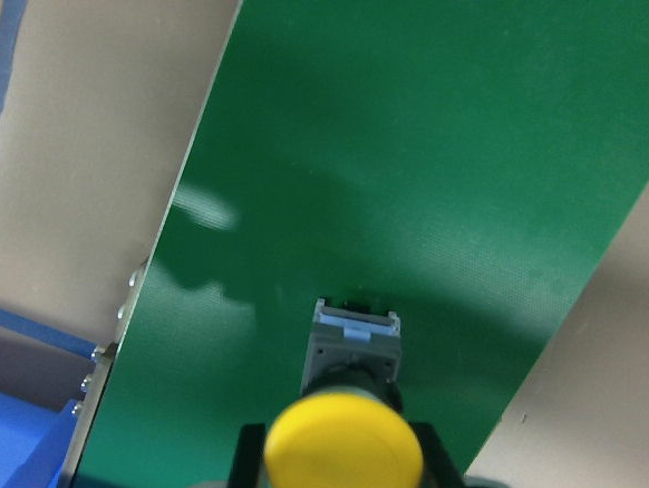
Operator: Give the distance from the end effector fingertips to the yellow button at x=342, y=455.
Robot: The gap is 2.8 cm.
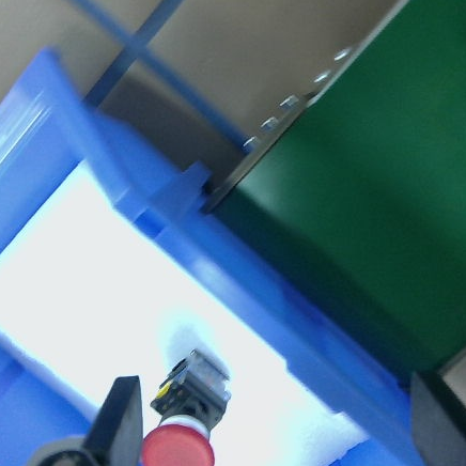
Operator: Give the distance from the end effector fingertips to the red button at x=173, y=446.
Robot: The gap is 11.6 cm.
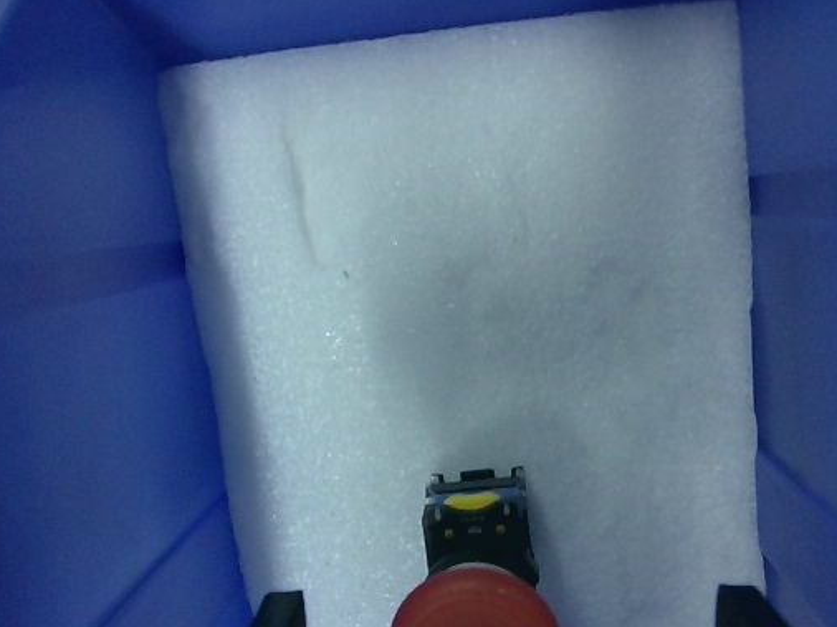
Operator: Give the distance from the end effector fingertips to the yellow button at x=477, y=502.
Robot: The gap is 4.6 cm.
